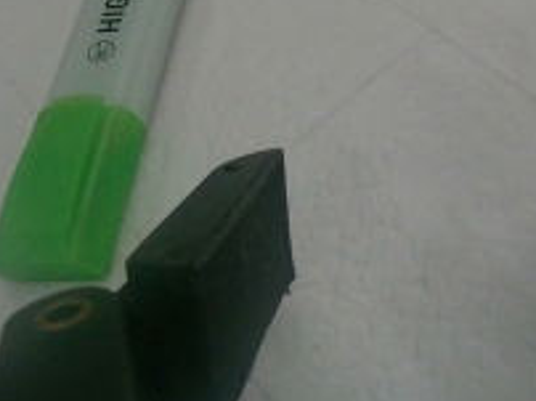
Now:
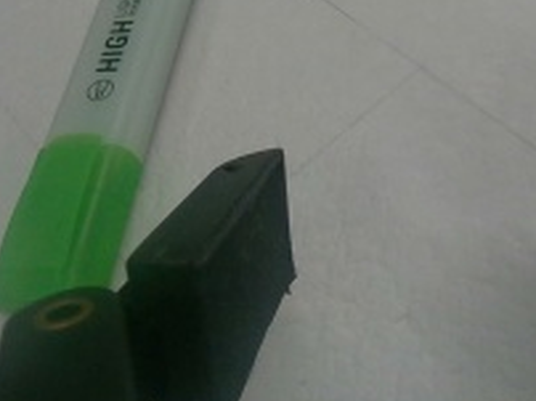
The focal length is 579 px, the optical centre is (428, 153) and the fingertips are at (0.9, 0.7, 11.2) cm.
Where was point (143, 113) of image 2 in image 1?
[146, 75]
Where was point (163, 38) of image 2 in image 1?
out of view
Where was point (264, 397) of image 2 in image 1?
[276, 362]
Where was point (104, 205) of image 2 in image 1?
[107, 169]
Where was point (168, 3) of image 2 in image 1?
out of view
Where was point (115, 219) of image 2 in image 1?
[119, 183]
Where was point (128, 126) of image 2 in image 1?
[131, 87]
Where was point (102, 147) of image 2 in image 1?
[104, 109]
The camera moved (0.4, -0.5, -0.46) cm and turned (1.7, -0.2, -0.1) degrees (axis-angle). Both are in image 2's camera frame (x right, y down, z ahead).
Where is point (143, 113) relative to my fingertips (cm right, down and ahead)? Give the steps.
In image 1: (146, 75)
Lens distortion: small
Corrected for the turn = (146, 75) rotated by (-1.7, 0.2, 0.1) degrees = (150, 92)
Parallax in y = 92 − 113 = -21 px
Pixels from centre = 92 − 153 = -61 px
Depth = (focal length × move down − pixels from centre × move ahead) ÷ parallax = (579 × (-0.5) − (-61) × (-0.46)) ÷ (-21) = (-289.5 − 28.06) ÷ (-21) = -317.56 ÷ (-21) = 15.1 cm
Right of the camera = (x − centre x) × depth ÷ focal length = (143 − 428) × 15.1 ÷ 579 = -7.4 cm
Down from the camera = (y − centre y) × depth ÷ focal length = (113 − 153) × 15.1 ÷ 579 = -1.0 cm
From the fingertips = (right, down, depth) − fingertips = (-7.4, -1.0, 15.1) − (0.9, 0.7, 11.2) = (-8.3, -1.7, 3.9) cm
Between the fingers? no
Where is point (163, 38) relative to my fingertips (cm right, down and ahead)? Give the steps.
In image 1: out of view, so can't triangulate
Depth by eye ≈ 16.7 cm
Right of the camera = (x − centre x) × depth ÷ focal length = (163 − 428) × 16.7 ÷ 579 = -7.6 cm
Down from the camera = (y − centre y) × depth ÷ focal length = (38 − 153) × 16.7 ÷ 579 = -3.3 cm
From the fingertips = (right, down, depth) − fingertips = (-7.6, -3.3, 16.7) − (0.9, 0.7, 11.2) = (-8.5, -4.0, 5.5) cm
Between the fingers? no
